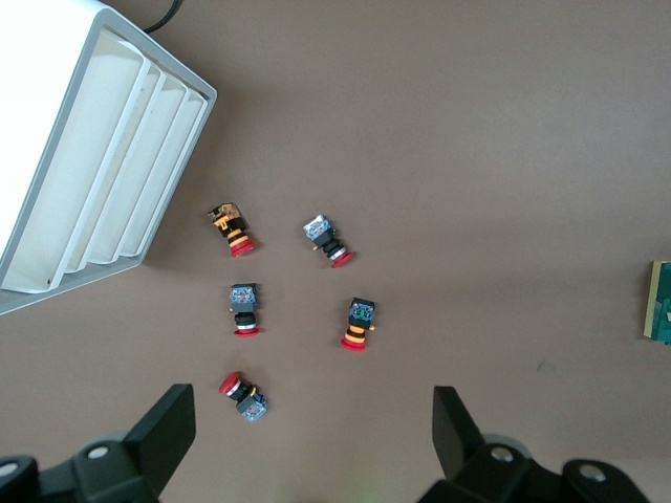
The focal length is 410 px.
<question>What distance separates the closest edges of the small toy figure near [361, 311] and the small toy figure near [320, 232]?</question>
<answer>Roughly 0.06 m.</answer>
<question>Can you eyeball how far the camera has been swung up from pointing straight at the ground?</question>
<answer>Roughly 8°.</answer>
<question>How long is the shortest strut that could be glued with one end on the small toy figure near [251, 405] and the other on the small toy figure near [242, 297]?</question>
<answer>Roughly 0.06 m.</answer>
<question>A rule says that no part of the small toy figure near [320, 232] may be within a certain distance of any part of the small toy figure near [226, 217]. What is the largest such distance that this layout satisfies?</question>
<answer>Roughly 0.08 m.</answer>
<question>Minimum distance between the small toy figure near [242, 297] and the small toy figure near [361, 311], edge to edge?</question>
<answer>Roughly 0.13 m.</answer>
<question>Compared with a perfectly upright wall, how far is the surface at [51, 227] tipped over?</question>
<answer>Roughly 4°.</answer>
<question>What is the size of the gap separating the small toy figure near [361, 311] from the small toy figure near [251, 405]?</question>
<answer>Roughly 0.16 m.</answer>
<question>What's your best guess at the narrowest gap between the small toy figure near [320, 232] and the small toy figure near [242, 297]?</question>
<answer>Roughly 0.11 m.</answer>
